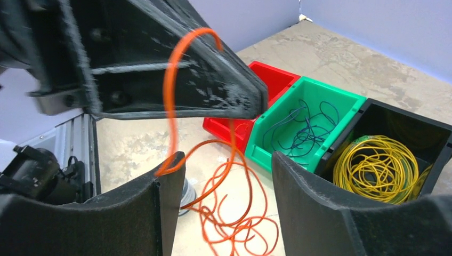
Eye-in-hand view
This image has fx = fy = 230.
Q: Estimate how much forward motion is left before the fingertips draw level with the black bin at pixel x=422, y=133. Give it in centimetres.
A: 12.3 centimetres
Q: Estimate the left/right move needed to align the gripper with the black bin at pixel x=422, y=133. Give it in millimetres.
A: Right: 280 millimetres
